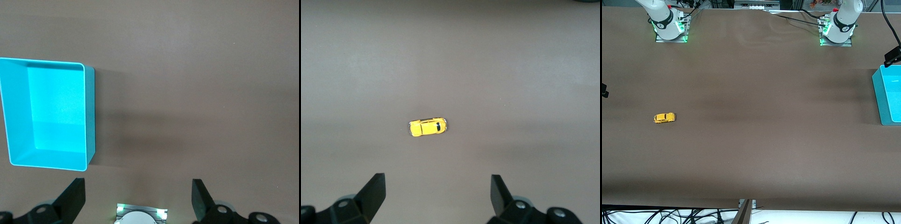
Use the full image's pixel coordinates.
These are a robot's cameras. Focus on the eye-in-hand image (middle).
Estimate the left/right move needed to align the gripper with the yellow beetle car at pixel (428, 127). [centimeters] 5.1 cm left
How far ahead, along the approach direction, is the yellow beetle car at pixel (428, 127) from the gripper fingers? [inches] 13.8 in
